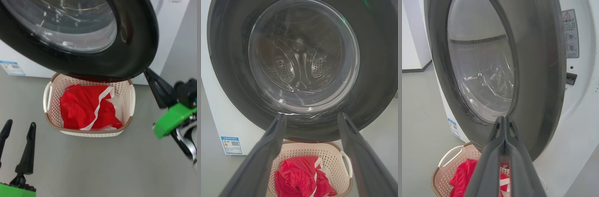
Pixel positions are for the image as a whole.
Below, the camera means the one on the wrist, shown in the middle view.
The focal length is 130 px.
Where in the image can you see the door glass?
[303,55]

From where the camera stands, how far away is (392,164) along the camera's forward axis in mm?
617

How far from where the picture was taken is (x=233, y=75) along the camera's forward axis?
0.381 m

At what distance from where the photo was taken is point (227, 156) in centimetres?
62.2

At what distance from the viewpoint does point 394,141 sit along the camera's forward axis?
76.0 cm

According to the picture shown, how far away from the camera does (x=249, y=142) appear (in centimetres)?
55.8

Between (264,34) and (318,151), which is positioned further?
(318,151)

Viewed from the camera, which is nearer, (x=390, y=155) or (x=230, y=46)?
(x=230, y=46)

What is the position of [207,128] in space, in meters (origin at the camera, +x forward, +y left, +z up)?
(0.761, 0.505, -0.165)

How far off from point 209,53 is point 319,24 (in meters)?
0.295

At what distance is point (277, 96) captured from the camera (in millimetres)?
450

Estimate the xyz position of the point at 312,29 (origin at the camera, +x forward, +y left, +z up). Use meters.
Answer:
(0.355, -0.037, 0.189)

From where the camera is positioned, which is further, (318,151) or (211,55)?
(318,151)

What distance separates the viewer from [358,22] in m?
0.305

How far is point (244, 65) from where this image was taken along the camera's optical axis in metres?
0.385

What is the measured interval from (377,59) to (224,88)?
43.1 centimetres

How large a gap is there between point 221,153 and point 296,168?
1.318ft

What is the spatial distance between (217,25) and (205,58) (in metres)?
0.114
